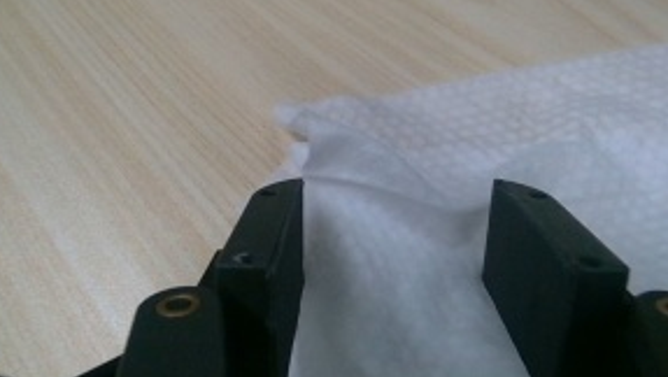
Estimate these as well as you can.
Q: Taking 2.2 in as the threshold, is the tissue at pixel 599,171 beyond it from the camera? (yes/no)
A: Yes.
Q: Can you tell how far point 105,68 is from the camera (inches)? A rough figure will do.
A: Close to 6 in.
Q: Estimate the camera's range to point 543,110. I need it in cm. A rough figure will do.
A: 13 cm, roughly.
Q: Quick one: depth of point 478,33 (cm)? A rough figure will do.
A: Depth: 14 cm.
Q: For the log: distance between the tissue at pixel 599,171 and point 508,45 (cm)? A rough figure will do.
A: Roughly 4 cm.
